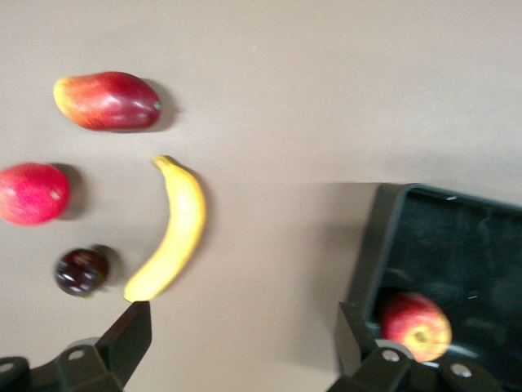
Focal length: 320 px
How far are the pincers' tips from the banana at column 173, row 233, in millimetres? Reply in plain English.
Straight-line range from the fingertips to the banana at column 173, row 233: 229 millimetres.
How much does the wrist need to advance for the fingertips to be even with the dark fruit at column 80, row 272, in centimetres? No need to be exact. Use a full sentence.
Looking down the gripper's axis, the fingertips are behind the dark fruit at column 80, row 272 by 21 centimetres.
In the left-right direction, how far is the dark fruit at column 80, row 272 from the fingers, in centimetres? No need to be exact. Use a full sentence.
Measured left/right from the fingertips, the dark fruit at column 80, row 272 sits 21 centimetres left.
